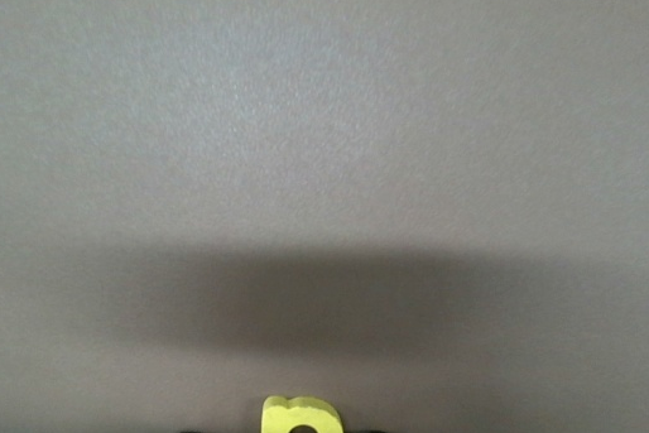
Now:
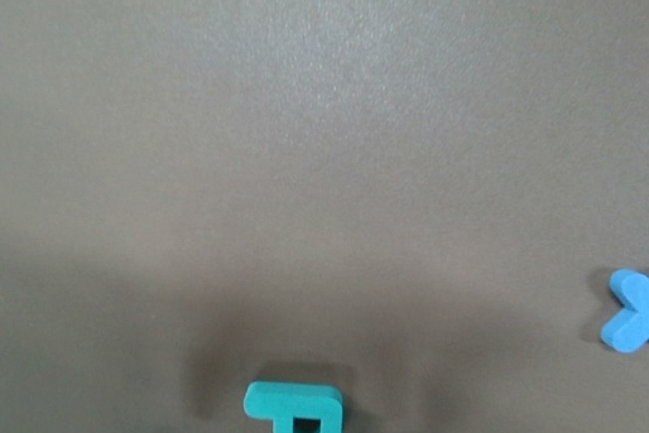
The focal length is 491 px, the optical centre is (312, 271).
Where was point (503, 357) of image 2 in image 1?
out of view
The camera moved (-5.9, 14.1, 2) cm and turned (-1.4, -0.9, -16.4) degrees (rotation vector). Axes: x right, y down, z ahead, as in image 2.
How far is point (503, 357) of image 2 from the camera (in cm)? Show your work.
Same point in image 1: out of view, so can't triangulate
Depth ≈ 15.3 cm
